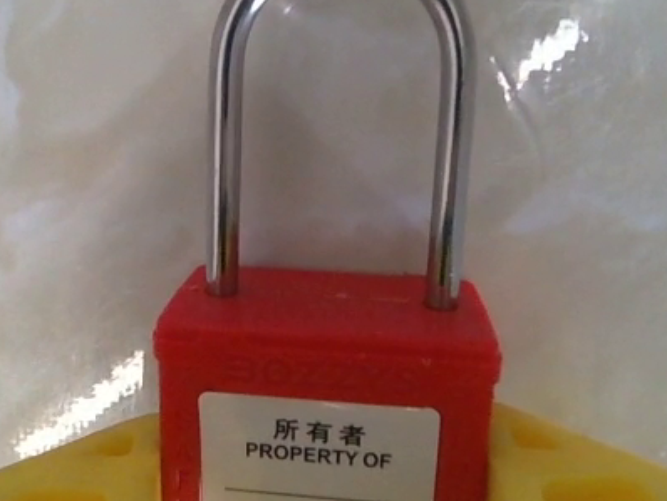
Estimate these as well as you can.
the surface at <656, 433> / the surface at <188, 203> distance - 7.3 cm
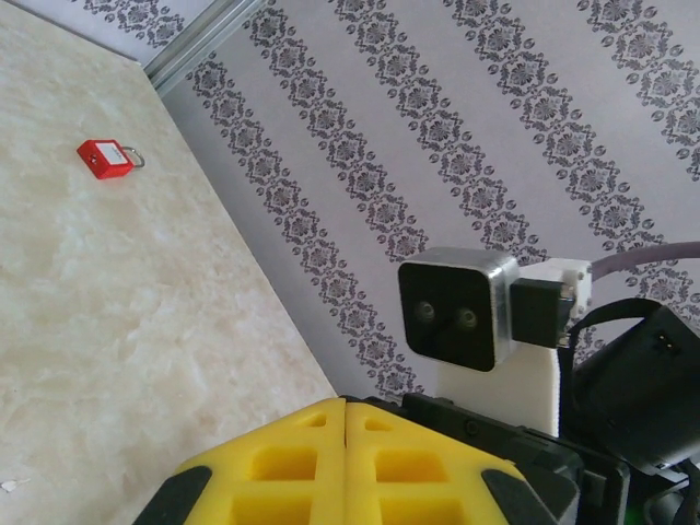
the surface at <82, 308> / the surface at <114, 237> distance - 10.2 cm
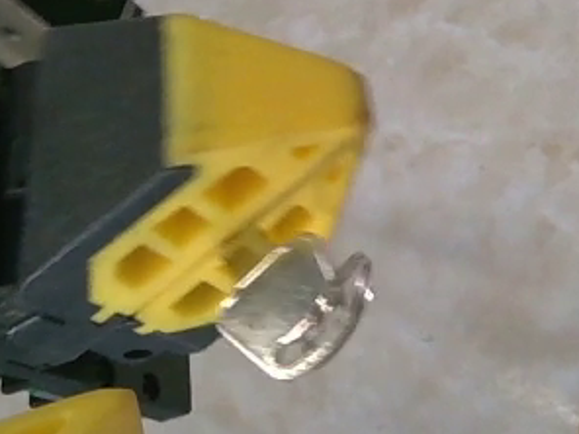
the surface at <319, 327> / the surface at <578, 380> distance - 19.7 cm
